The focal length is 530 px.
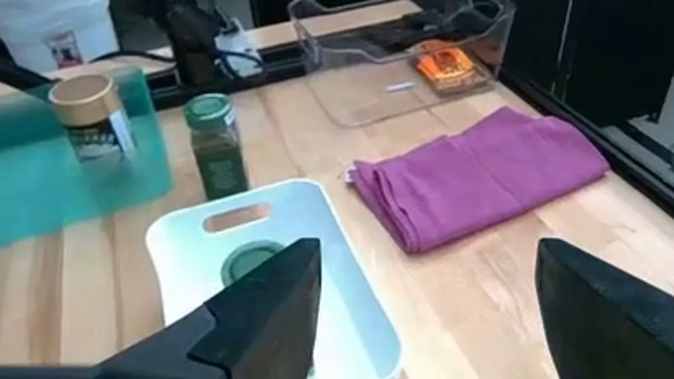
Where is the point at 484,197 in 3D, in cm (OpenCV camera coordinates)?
(14.3, 0.8, 50.6)

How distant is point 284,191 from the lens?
0.440 meters

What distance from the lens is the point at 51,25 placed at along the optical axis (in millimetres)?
1809

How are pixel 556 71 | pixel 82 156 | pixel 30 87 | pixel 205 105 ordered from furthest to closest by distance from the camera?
pixel 556 71 > pixel 30 87 > pixel 82 156 > pixel 205 105

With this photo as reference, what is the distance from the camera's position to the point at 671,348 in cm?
6.1

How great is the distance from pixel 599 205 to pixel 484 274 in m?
0.149

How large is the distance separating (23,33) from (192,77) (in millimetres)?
1474

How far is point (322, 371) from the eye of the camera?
39.8cm

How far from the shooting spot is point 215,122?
18.95 inches

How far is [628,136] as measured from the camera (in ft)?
6.395

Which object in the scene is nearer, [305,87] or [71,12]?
[305,87]

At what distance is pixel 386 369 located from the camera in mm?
367

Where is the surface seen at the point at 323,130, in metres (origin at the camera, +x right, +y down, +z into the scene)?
(-0.015, -0.071, 0.633)

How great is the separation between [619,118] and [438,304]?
1.851 m

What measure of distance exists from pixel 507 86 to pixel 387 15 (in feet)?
0.840

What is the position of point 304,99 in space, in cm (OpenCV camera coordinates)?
(-4.2, -11.7, 69.1)

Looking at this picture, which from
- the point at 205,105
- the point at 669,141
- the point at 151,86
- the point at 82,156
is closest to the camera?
the point at 205,105

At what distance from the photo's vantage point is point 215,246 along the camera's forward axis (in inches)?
17.71

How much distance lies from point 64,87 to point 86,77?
2.2 cm

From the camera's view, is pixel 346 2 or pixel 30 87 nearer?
pixel 30 87

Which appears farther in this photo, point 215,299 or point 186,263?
point 186,263

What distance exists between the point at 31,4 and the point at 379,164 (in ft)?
5.507

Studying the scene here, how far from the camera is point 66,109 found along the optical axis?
501 mm
